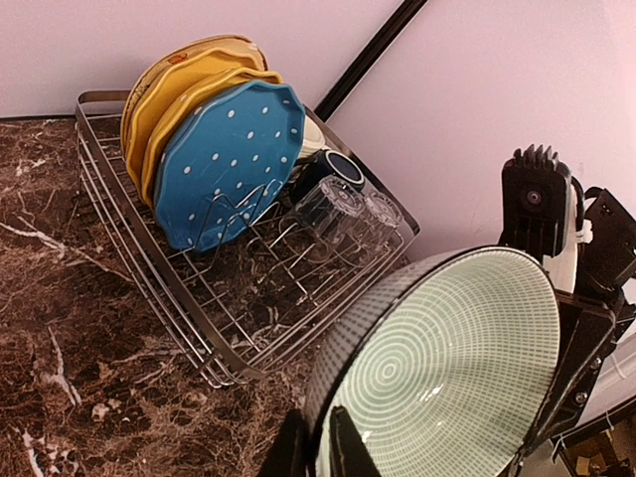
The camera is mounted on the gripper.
Figure out whether point <543, 95> or point <456, 458> is nearer the camera.
Answer: point <456, 458>
quick q: point <394, 321> under 20 cm from the cam? Reply YES or NO.
Answer: YES
Of point <165, 223> and point <494, 79>, which has the smaller depth?
Answer: point <165, 223>
Which is closer: point <239, 457>, point <435, 173>?
Answer: point <239, 457>
